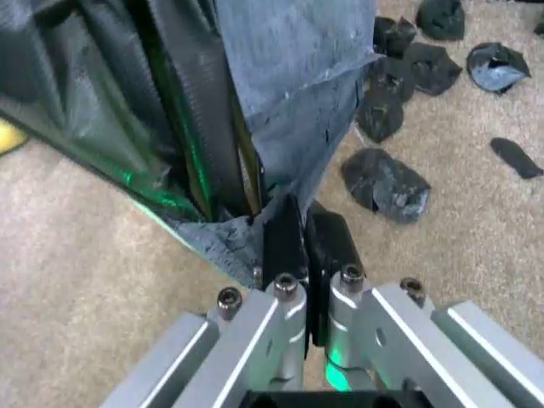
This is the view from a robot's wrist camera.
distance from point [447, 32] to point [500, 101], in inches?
4.1 inches.
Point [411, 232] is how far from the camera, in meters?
0.313 meters.
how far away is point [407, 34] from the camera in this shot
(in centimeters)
40.5 centimeters.
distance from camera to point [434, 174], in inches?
13.1 inches.
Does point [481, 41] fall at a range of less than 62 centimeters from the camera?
Yes.
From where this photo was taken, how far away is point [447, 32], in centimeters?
39.8 centimeters.
